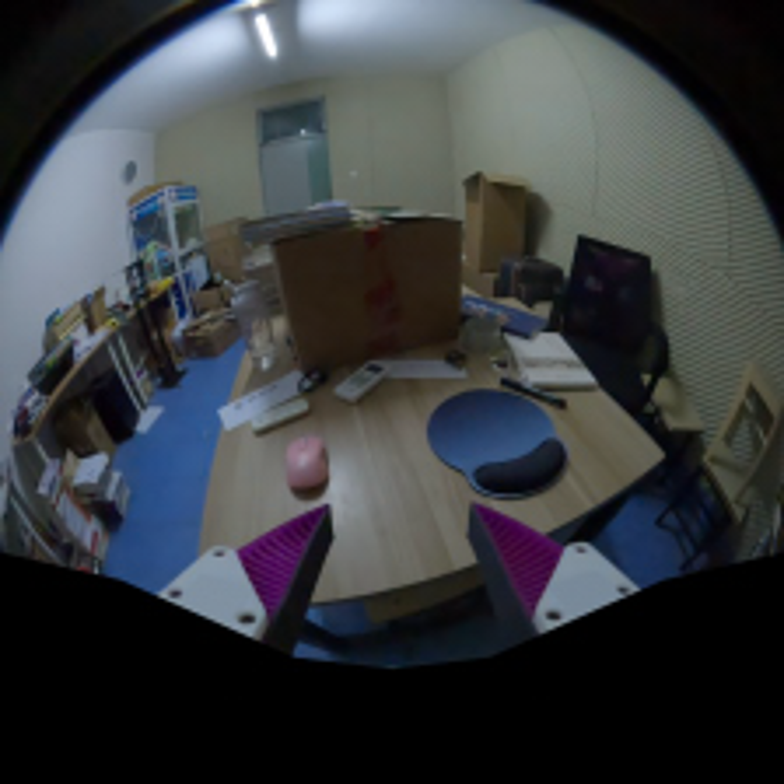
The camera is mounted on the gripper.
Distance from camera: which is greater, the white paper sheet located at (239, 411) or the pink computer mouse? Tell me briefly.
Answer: Probably the white paper sheet.
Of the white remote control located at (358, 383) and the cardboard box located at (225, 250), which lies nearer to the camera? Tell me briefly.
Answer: The white remote control, by the look of it.
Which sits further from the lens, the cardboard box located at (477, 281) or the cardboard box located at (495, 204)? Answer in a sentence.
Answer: The cardboard box located at (477, 281) sits farther back.
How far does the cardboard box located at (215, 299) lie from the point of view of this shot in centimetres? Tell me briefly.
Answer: Looks like 276 centimetres.
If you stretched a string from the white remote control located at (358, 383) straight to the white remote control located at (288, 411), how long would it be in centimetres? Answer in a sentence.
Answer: I get 15 centimetres.
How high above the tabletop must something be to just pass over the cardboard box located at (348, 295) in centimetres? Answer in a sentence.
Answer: It reaches 29 centimetres.
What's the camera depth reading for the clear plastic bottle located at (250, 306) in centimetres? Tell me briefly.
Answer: Looks like 64 centimetres.
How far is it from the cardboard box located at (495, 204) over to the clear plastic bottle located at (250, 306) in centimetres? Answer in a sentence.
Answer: My estimate is 205 centimetres.
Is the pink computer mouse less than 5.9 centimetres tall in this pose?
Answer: yes
